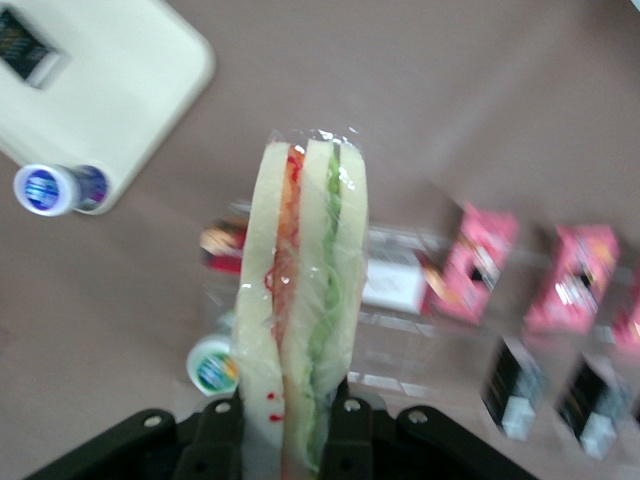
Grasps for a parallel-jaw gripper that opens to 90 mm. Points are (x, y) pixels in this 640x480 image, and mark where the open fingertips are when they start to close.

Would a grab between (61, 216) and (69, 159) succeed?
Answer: Yes

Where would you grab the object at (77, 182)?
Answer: [[54, 154], [68, 221]]

